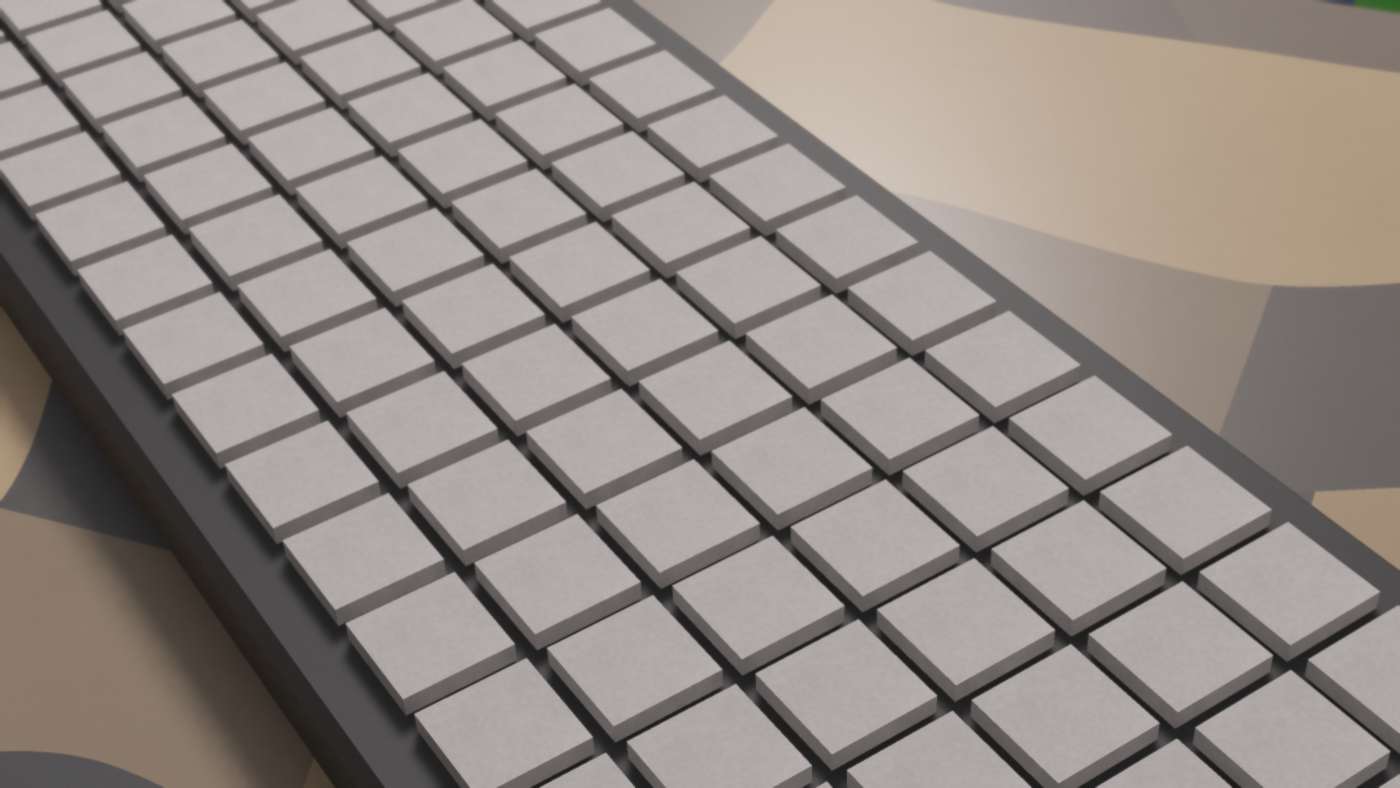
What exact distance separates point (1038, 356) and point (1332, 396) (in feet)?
0.17

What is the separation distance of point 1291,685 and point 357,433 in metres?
0.13

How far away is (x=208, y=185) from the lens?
0.35m

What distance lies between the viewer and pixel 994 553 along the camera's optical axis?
280 mm

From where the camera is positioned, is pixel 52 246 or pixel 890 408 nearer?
pixel 890 408

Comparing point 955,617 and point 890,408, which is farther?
point 890,408

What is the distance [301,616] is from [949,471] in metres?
0.09

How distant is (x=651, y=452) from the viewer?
0.30 m

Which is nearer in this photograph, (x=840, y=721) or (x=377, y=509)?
(x=840, y=721)

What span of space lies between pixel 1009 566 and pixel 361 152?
0.465 feet

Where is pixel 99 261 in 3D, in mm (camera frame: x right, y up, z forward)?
(-96, 21, 341)

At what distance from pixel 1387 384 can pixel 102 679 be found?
0.20 metres

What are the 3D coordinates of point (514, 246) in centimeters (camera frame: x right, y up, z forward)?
(-3.0, 2.3, 33.7)

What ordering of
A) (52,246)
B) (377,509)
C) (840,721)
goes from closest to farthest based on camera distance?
(840,721), (377,509), (52,246)

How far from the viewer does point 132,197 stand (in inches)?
13.80

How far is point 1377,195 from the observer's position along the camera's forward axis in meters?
0.37

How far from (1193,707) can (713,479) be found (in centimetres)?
7.2

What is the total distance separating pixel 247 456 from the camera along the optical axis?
0.30 metres

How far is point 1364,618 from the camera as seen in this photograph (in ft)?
0.89

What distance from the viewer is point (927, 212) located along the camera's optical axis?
1.209ft

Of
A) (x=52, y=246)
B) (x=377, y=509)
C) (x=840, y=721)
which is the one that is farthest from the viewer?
(x=52, y=246)

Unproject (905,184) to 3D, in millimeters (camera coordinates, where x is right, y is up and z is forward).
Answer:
(36, 37, 375)

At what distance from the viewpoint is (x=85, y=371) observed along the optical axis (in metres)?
0.32
